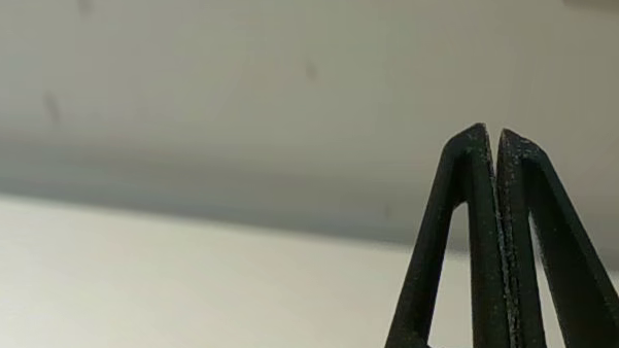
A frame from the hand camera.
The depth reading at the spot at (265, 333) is 30.4 centimetres.
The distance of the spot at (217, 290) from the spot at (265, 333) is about 3.3 centimetres.
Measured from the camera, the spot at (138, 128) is 35.2 centimetres away.
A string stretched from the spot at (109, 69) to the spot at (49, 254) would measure 9.3 centimetres.
